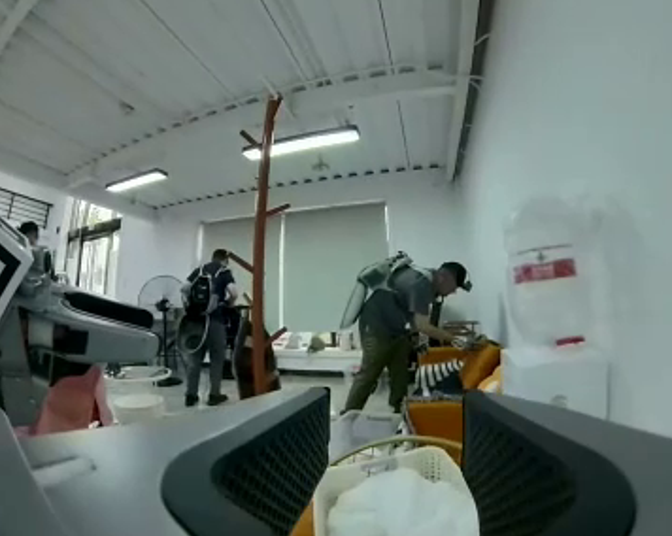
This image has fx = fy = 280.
(1) Tell me the distance from the viewpoint to the spot at [367, 87]. (in metres) Round it.
Solution: 2.0 m, roughly.
(2) Distance from camera to the spot at [435, 44]: does it exceed 4 m? True or false?
Solution: False
(3) Which is closest to the camera between the spot at [410, 93] and the spot at [174, 184]?
Solution: The spot at [410, 93] is in front.
(4) Is the spot at [514, 44] more than 2 m from where the picture was taken? True or false?
Solution: False
(5) camera to the spot at [336, 153] distance pls
(in metres) Round it.
Solution: The camera is 3.3 m from the spot at [336, 153].
